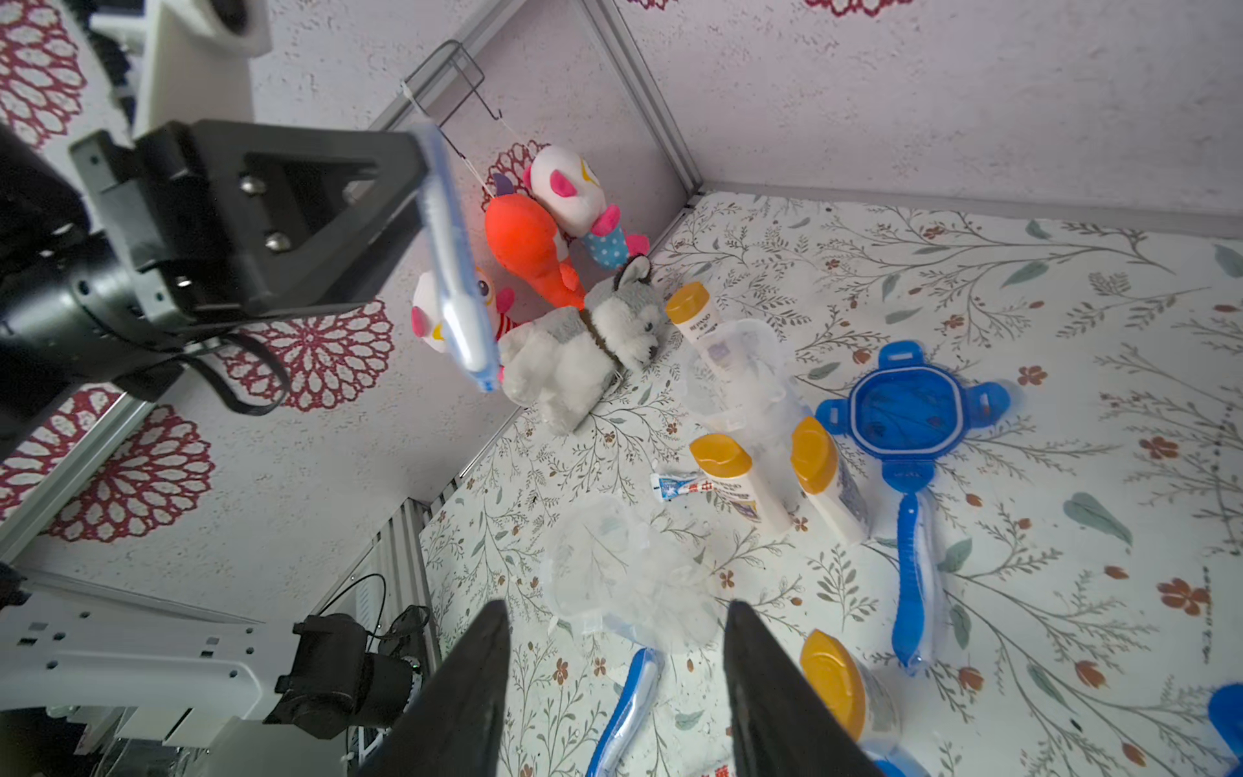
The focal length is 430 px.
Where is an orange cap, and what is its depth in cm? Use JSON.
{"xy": [813, 457], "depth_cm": 26.1}
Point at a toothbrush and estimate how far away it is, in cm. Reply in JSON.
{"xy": [636, 700], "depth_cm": 35.0}
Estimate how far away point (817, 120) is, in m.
0.52
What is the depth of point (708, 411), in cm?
30.8
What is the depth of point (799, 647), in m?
0.32
